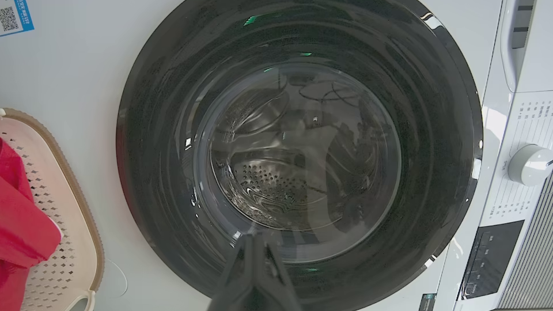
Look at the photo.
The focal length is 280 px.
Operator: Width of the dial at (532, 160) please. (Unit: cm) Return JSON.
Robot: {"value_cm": 4.6}
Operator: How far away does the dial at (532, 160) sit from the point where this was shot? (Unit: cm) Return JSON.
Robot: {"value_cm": 33.2}
